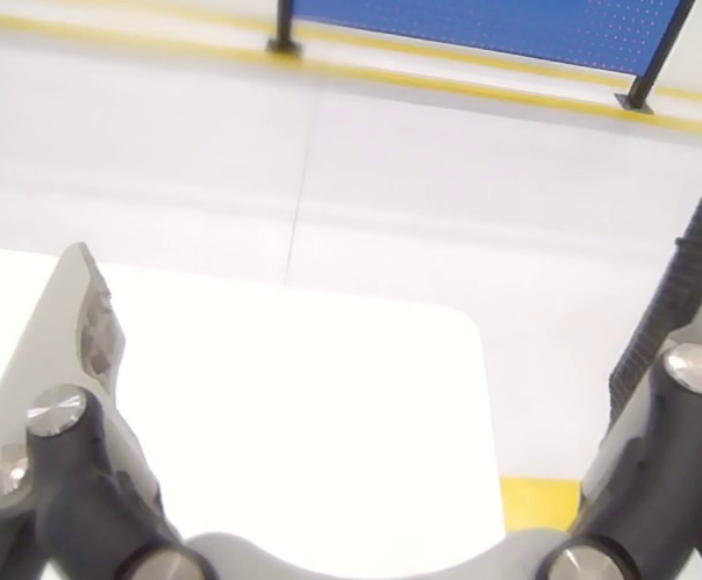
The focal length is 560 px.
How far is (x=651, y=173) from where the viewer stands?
1.773m

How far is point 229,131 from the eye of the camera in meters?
1.664

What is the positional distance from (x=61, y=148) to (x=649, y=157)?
1855 mm

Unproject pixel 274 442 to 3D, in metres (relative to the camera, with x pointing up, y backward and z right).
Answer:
(-0.105, -0.406, -0.052)

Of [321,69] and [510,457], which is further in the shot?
[321,69]

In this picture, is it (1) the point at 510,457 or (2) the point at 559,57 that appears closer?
(1) the point at 510,457

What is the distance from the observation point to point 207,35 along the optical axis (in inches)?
78.55

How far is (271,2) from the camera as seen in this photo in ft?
6.467

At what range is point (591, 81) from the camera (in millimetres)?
2103

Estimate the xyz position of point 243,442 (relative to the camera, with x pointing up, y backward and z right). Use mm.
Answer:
(-104, -404, -73)

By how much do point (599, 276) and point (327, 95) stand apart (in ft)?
3.424

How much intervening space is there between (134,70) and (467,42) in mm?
1203

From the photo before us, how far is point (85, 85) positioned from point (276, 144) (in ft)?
2.120

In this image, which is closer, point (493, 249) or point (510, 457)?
point (510, 457)

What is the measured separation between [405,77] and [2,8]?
147.7cm

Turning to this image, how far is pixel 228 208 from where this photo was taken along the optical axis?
1465mm

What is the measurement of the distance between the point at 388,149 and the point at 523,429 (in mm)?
923

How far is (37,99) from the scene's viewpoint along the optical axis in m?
1.672

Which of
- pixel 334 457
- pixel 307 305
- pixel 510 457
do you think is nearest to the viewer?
pixel 334 457

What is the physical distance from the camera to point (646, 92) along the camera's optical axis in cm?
210.0

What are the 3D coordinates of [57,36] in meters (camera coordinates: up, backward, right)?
(0.865, -1.891, -1.016)

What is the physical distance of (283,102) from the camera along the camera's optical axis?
5.854 feet

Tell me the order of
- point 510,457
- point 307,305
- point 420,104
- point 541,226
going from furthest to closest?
point 420,104
point 541,226
point 510,457
point 307,305
